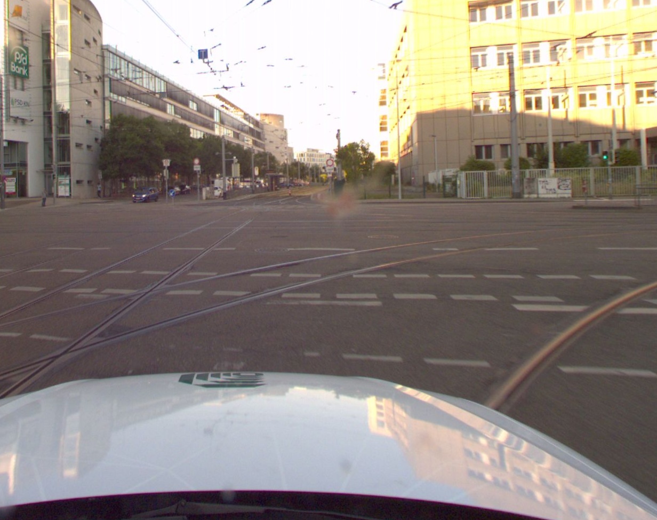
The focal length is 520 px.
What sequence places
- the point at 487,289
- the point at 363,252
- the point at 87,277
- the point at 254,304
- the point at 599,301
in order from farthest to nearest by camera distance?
the point at 363,252 → the point at 87,277 → the point at 487,289 → the point at 599,301 → the point at 254,304

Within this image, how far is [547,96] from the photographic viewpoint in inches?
2159

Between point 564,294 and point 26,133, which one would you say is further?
point 26,133

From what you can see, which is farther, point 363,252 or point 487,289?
point 363,252

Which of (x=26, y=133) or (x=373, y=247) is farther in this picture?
(x=26, y=133)

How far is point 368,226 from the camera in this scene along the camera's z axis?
19830 millimetres

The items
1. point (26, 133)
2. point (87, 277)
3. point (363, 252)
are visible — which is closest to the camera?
point (87, 277)

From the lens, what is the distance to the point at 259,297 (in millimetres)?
7251

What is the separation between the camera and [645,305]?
24.0 feet

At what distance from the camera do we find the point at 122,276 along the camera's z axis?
28.7 feet

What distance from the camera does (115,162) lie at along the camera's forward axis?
5901 cm

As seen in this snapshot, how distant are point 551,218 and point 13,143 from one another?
53.4 metres

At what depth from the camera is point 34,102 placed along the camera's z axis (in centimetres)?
5271

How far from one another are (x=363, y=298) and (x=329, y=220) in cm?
1557

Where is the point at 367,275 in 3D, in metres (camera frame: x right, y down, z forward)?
(0.55, 0.22, 9.12)

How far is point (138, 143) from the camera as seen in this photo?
56.6 meters

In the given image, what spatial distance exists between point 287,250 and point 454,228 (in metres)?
7.88

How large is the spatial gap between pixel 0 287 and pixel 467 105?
175ft

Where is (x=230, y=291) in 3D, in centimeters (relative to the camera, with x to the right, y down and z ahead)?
(-151, 46, 769)

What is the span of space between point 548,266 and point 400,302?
166 inches

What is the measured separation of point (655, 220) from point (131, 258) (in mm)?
18259

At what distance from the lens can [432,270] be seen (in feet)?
31.8

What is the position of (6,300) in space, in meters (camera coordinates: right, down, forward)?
(-4.55, 0.62, 6.70)
